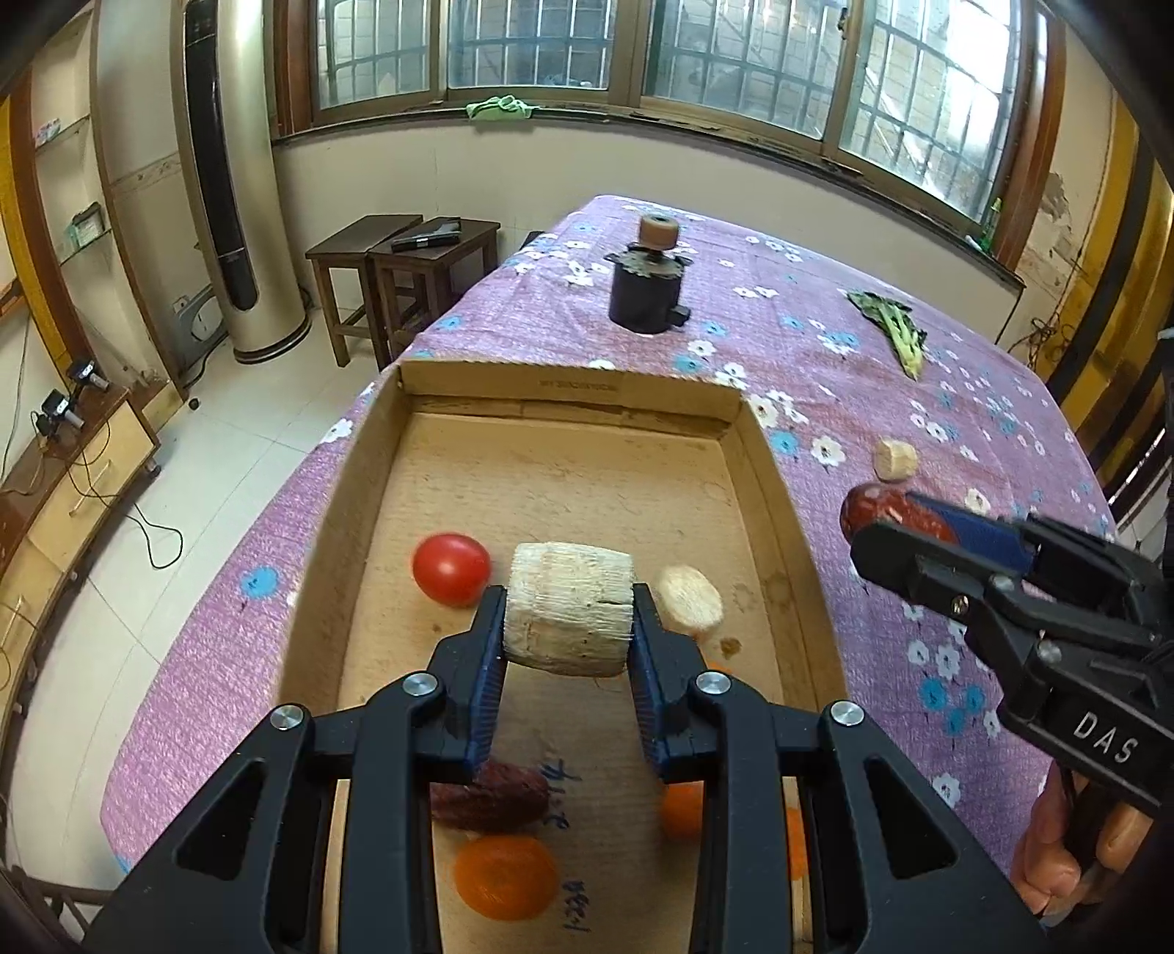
(1) To end up at the cardboard tray at pixel (x=569, y=382), does the pale chunk have to move farther from the camera or closer to it?
Solution: farther
(2) Is the pale chunk narrow enough to fit in a gripper that opens to 5.9 cm? True or false?
Solution: true
(3) From the pale chunk, which vertical direction in the image leads to the cardboard tray at pixel (x=569, y=382)? Say up or down.
Solution: up
